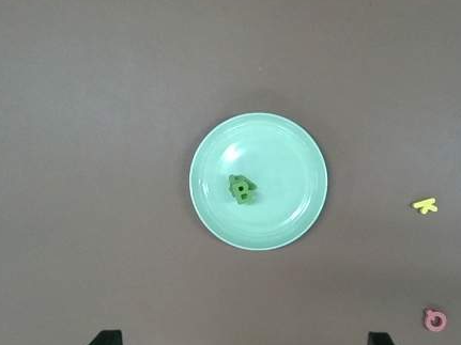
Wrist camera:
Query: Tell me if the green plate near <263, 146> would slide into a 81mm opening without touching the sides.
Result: No.
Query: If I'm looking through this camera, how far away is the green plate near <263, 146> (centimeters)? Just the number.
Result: 61.8
